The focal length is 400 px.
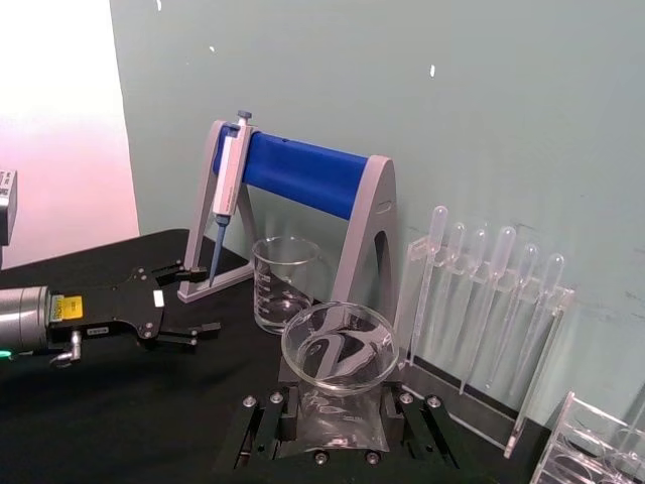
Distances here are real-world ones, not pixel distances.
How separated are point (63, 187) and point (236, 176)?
0.67 meters

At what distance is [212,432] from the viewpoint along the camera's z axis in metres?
0.41

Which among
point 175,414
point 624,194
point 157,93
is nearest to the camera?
point 624,194

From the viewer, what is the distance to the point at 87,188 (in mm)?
990

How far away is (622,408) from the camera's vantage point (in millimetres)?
386

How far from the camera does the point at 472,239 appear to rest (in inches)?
15.43

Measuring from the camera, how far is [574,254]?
0.38m

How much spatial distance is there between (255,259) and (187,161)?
412 millimetres

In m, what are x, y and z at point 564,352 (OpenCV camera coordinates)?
(0.256, 0.115, 0.411)

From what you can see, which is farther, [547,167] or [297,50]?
[297,50]

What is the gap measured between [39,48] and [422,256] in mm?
913

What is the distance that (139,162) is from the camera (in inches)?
39.64

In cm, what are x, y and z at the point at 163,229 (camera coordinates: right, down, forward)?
(-39.6, -3.3, 100.4)

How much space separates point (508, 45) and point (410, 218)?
211 mm

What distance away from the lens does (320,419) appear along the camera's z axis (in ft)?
0.47

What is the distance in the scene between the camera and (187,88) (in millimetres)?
763

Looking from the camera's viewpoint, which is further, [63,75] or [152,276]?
[63,75]

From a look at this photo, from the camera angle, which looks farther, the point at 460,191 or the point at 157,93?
the point at 157,93

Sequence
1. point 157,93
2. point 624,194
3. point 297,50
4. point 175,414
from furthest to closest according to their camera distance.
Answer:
point 157,93
point 297,50
point 175,414
point 624,194

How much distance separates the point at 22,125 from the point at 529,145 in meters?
0.99

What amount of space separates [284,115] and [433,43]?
255 millimetres

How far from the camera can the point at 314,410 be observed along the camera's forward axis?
0.14 metres

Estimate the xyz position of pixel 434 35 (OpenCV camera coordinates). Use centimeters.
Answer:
(12.2, -21.9, 41.8)
